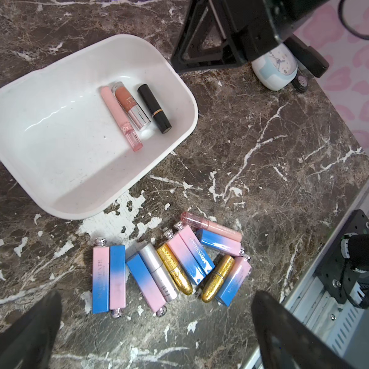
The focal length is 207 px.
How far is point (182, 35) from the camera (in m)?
0.186
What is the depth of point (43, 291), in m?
0.245
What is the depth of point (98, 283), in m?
0.247
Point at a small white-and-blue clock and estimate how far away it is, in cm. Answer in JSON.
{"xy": [273, 68], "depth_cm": 43.1}
